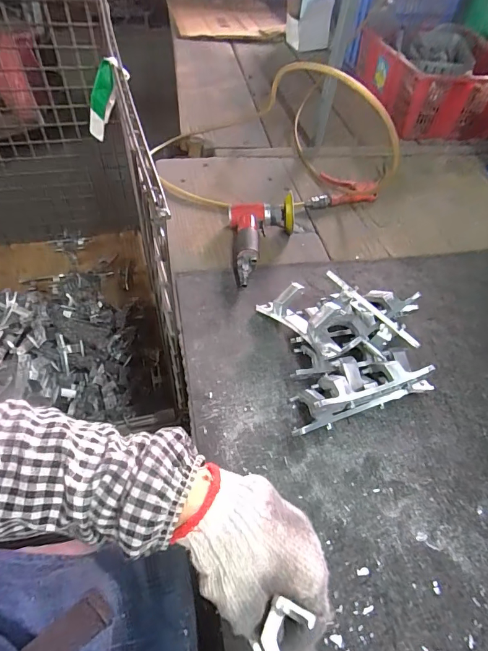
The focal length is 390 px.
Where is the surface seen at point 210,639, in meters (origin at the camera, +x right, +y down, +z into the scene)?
(-0.036, 0.331, 0.410)

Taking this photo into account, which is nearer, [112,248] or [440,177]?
[440,177]

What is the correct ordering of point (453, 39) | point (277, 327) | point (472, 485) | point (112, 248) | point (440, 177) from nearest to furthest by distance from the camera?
point (472, 485)
point (277, 327)
point (440, 177)
point (453, 39)
point (112, 248)

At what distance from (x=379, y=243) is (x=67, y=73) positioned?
958 mm

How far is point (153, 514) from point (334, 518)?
0.228 meters

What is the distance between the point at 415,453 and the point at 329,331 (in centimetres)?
18.2

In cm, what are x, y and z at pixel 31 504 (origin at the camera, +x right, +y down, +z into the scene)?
(-14.2, 12.0, 26.1)

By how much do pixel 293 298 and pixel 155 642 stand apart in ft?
1.448

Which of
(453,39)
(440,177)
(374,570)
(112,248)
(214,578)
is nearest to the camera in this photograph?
(214,578)

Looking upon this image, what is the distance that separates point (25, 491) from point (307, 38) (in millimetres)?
1591

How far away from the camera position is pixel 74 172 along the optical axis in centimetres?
126.3

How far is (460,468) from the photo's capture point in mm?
448

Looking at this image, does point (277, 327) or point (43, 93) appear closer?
point (277, 327)

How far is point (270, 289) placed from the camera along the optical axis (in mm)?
584

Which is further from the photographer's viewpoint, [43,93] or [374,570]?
[43,93]

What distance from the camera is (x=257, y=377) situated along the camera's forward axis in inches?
19.96

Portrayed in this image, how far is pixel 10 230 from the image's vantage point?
1389mm

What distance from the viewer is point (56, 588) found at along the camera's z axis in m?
0.373

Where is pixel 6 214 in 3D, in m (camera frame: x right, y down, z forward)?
(-0.818, -0.383, 1.340)

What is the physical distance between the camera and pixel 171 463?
0.272 m

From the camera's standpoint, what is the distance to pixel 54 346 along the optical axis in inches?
36.50

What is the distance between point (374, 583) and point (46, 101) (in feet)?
4.378

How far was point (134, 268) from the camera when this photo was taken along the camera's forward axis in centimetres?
137.3
